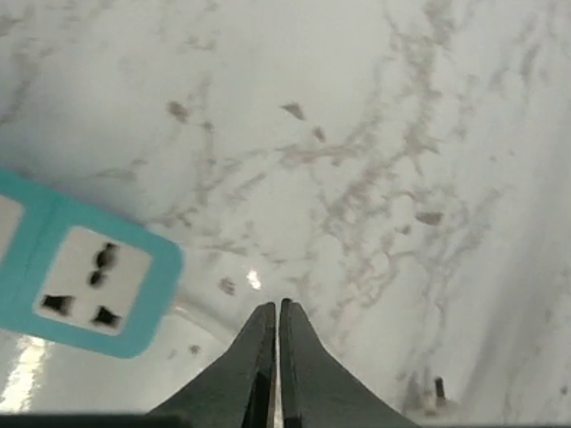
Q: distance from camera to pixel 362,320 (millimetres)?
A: Approximately 334 millimeters
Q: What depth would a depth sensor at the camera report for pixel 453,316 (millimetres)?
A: Approximately 389 millimeters
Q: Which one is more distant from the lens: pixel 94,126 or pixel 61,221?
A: Pixel 94,126
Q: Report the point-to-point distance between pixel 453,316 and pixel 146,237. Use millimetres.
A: Approximately 254 millimeters
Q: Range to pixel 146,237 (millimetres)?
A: Approximately 210 millimeters
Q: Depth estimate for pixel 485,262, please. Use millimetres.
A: Approximately 402 millimeters
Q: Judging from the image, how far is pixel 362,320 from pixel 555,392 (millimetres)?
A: Approximately 283 millimeters
